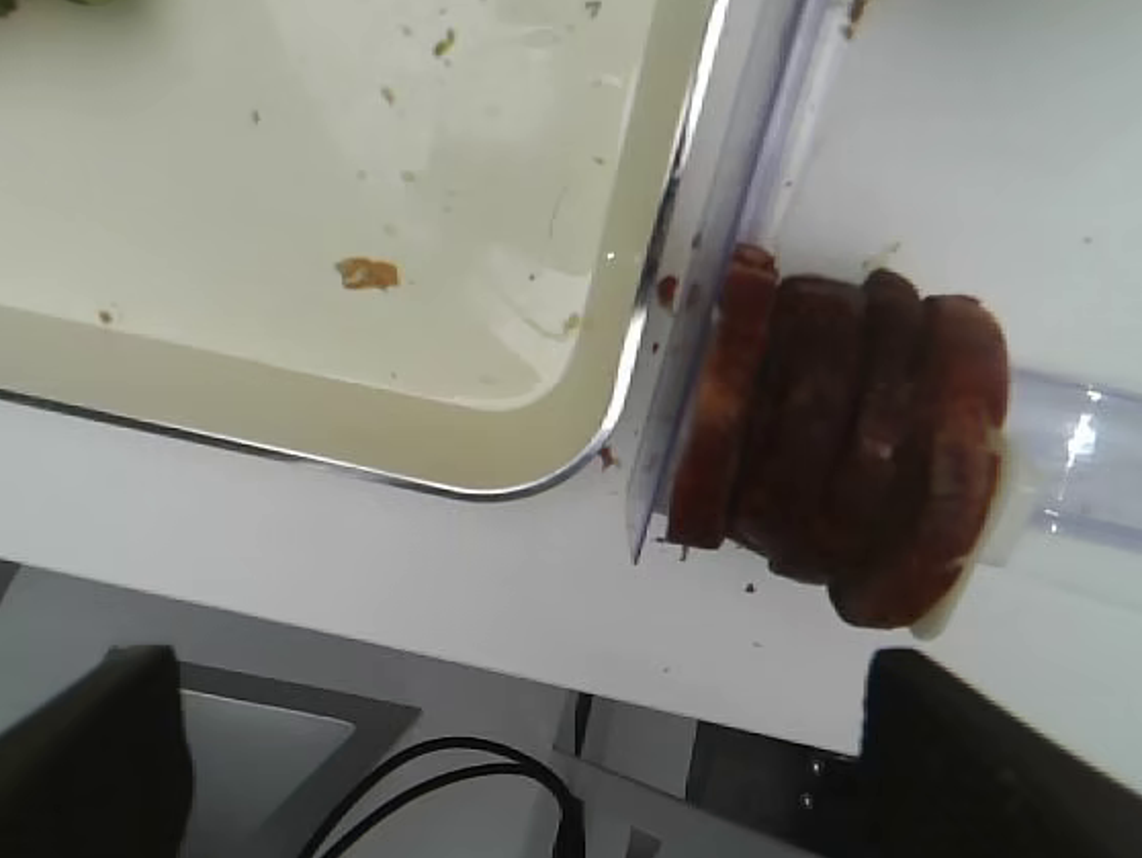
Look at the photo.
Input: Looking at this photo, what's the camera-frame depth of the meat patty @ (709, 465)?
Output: That's 159 millimeters.
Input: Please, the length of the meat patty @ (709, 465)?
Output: Around 53 millimeters, longest side.
